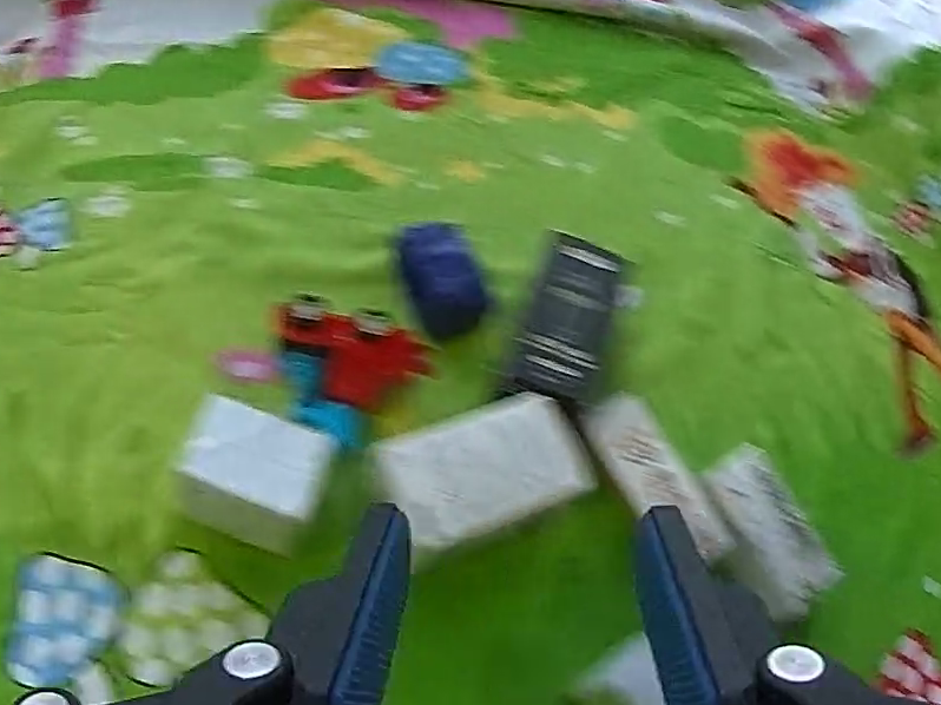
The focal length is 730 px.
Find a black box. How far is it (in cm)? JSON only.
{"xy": [570, 321], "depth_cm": 29.6}
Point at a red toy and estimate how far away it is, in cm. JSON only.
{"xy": [353, 342], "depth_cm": 27.0}
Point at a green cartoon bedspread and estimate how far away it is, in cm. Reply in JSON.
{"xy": [80, 342], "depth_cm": 26.3}
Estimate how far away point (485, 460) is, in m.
0.25
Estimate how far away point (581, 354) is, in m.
0.29
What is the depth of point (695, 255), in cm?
40.1
